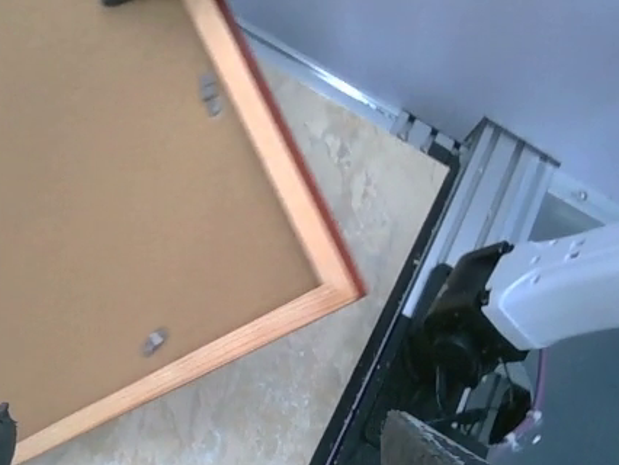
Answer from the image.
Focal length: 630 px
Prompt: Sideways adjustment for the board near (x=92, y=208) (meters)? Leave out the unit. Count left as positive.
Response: +0.075

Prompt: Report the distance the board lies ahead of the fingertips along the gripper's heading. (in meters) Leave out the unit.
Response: 0.220

